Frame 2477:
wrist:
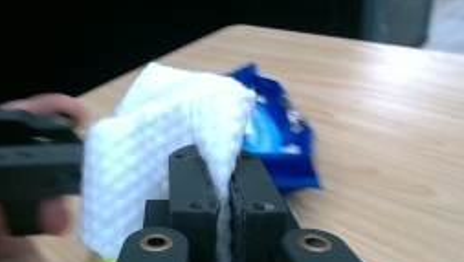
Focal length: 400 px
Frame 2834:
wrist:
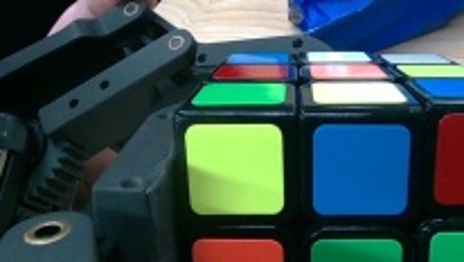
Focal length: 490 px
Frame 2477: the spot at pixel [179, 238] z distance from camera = 67 millimetres.
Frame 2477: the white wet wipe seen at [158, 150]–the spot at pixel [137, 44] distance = 1114 millimetres.
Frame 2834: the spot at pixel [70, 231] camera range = 71 millimetres.
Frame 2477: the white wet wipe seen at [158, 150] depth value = 106 millimetres.
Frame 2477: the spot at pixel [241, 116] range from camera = 97 millimetres.
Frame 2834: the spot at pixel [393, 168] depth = 72 millimetres.
